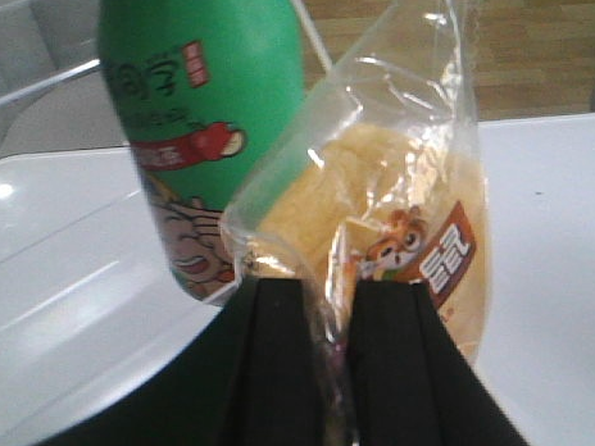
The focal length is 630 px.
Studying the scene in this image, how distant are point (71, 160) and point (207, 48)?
52.0 cm

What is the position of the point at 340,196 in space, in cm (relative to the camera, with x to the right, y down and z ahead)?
(1.0, -0.6, 14.7)

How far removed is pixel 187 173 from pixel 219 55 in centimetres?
4.6

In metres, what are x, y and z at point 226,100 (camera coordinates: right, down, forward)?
(-0.022, -0.038, 0.197)

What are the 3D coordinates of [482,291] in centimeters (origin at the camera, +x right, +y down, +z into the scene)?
(5.2, 1.9, 17.4)

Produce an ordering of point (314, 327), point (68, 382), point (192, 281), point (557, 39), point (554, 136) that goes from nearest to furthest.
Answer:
1. point (314, 327)
2. point (192, 281)
3. point (68, 382)
4. point (554, 136)
5. point (557, 39)

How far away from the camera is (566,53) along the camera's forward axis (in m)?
2.056

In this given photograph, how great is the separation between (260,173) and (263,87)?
0.044m

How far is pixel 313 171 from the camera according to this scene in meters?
0.154

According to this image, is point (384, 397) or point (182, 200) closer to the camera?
point (384, 397)

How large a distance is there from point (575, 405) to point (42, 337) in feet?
1.297

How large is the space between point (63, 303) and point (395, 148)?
1.444 feet

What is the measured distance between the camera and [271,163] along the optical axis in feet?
0.550

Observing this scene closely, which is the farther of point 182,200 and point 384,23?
point 182,200

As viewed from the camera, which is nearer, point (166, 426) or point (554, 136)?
point (166, 426)

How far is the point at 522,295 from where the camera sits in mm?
492

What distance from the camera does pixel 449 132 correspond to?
0.164 metres

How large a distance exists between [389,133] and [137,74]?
8.2 centimetres

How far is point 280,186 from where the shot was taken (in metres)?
0.155

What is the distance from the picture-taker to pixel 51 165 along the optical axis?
66.0 centimetres

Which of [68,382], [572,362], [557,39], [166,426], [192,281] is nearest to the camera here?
[166,426]

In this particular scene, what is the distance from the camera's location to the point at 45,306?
0.532m

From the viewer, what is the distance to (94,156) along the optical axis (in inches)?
26.06
